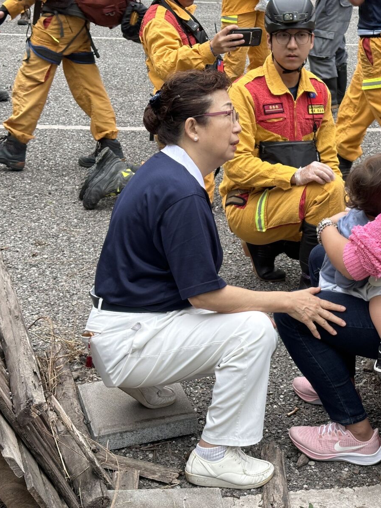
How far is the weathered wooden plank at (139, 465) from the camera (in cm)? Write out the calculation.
Endpoints: (96, 455), (176, 478)
Real span ~ 31.0 cm
Span in the image = sqrt((176 - 96)**2 + (478 - 455)**2) = 83 px
Focal length ~ 750 px
Distance = focal length * real span / span in the image = 750 * 31.0 / 83 = 280.1 cm
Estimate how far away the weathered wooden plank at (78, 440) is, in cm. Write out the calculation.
Endpoints: (51, 394), (110, 486)
Real span ~ 36.7 cm
Span in the image = sqrt((110 - 51)**2 + (486 - 394)**2) = 109 px
Distance = focal length * real span / span in the image = 750 * 36.7 / 109 = 252.5 cm
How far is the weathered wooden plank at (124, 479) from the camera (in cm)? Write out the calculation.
Endpoints: (113, 479), (139, 479)
Real span ~ 9.2 cm
Span in the image = 139 - 113 = 26 px
Distance = focal length * real span / span in the image = 750 * 9.2 / 26 = 265.4 cm
